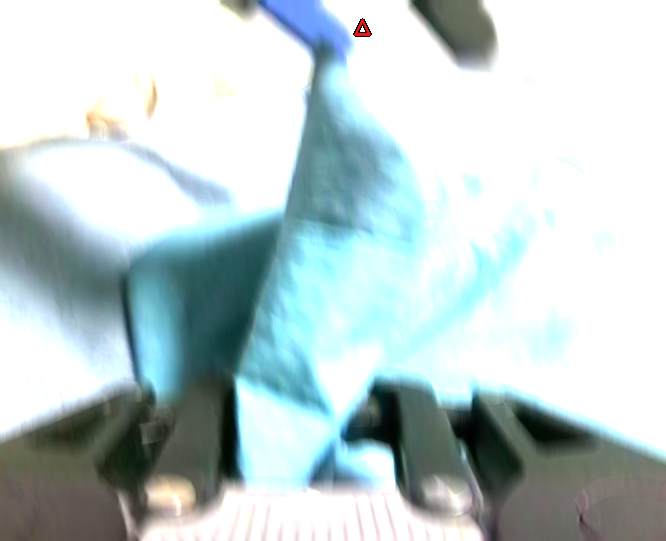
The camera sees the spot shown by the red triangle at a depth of 1.92 metres.
